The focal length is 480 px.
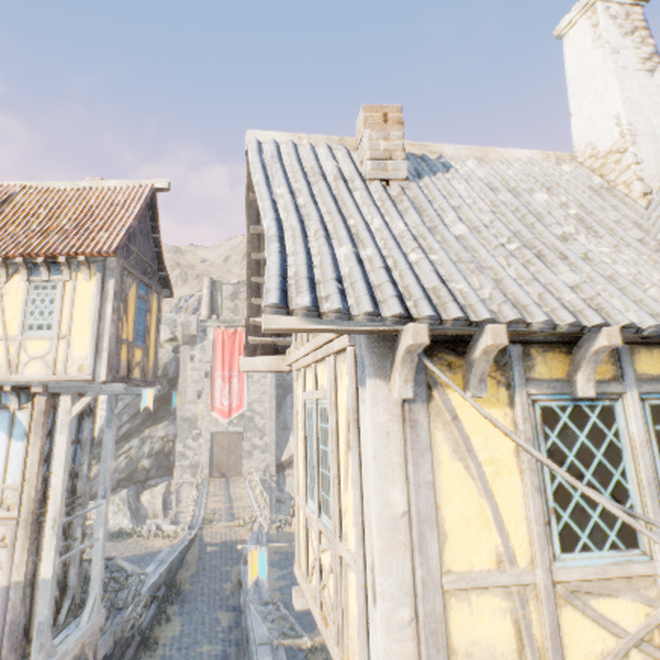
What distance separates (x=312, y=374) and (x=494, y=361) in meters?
2.49

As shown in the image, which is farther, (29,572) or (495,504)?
(29,572)

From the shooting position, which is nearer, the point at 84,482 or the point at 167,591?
the point at 84,482

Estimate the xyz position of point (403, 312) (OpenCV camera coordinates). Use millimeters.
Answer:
(553, -155, 3790)

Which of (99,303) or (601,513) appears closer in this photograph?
(601,513)

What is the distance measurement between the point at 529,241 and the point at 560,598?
321 cm

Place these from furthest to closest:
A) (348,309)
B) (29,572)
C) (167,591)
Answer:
(167,591), (29,572), (348,309)

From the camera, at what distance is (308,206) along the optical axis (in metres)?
5.12

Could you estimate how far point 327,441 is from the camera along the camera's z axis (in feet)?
18.5

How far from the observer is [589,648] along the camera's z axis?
4.27 m

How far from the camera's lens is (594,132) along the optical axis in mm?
7096

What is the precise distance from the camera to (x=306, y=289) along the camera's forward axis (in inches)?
150

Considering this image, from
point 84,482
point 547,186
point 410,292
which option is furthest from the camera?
point 84,482

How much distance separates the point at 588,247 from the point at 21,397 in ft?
40.1

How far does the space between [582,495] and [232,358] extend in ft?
143

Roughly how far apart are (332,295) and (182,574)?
74.1 ft

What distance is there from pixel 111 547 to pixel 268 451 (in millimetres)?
23048

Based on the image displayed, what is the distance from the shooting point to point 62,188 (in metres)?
13.7

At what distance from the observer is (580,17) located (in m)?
7.30

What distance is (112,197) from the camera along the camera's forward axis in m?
13.4

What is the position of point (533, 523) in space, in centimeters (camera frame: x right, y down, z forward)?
(162, 152, 428)

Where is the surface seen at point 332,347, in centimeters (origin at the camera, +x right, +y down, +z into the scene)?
(1, 15, 513)

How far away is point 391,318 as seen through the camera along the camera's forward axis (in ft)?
12.5
